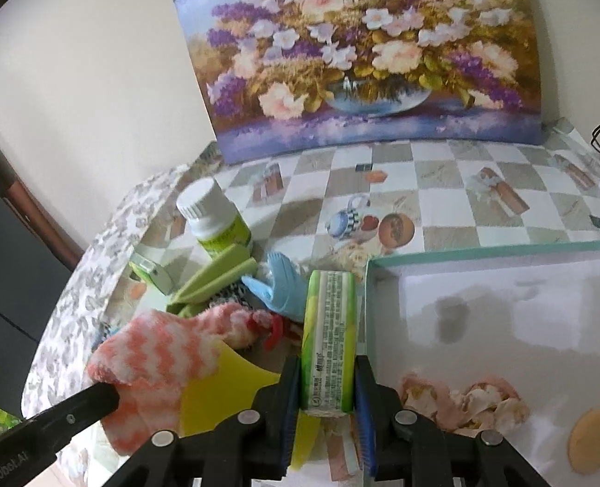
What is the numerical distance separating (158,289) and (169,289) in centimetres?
2.8

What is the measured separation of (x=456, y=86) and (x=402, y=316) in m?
0.371

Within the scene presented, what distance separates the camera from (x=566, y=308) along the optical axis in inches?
6.63

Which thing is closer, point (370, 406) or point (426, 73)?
point (370, 406)

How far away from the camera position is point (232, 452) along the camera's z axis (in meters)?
0.057

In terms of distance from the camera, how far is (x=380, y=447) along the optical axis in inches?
2.37

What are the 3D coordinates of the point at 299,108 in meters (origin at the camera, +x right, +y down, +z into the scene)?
(-0.005, -0.233, 0.451)

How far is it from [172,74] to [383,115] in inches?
17.89

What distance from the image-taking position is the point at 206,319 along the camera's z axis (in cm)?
23.8

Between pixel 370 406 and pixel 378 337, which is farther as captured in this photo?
pixel 378 337

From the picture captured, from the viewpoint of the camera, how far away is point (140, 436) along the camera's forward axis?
0.389 feet

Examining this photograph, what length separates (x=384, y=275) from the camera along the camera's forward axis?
0.253 meters

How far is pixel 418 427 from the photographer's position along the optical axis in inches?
2.50

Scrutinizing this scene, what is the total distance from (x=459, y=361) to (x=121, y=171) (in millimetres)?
944

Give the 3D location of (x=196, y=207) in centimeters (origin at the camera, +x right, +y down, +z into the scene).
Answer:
(-10.6, -3.9, 27.9)

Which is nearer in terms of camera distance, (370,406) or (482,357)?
(370,406)

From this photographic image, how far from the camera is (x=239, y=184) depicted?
0.482m

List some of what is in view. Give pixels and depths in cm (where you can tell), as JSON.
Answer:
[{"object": "green tissue pack", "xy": [328, 337], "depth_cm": 11.1}, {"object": "orange disc", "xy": [592, 439]}, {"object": "crumpled peach cloth", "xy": [462, 402], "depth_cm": 14.0}]
